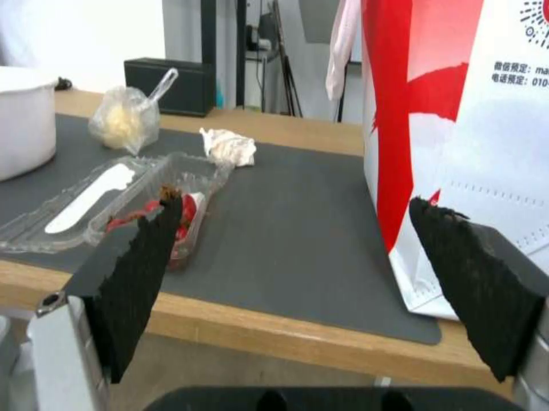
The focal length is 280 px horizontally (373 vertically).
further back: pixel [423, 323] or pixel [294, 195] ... Pixel [294, 195].
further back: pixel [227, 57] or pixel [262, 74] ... Pixel [262, 74].
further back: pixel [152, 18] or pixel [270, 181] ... Pixel [152, 18].
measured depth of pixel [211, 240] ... 328 mm.
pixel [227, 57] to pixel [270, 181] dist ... 1178 mm.
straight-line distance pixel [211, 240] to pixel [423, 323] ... 233 mm.
